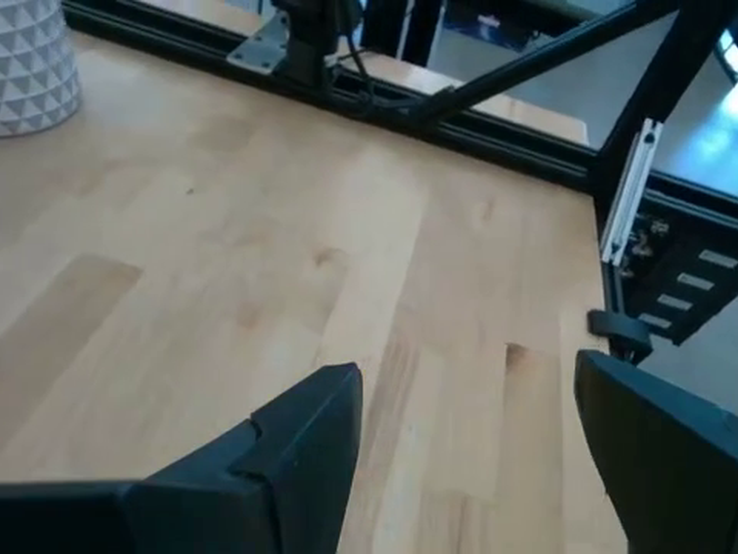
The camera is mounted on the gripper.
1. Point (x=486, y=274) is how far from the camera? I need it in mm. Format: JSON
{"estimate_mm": 441}
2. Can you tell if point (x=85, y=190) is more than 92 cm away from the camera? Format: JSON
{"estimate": false}
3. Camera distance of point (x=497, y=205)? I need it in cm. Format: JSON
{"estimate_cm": 51.3}
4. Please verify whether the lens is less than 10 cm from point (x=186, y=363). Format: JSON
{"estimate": false}
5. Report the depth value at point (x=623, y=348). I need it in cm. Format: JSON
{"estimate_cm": 41.4}
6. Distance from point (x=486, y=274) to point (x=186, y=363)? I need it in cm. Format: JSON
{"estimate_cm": 25.4}
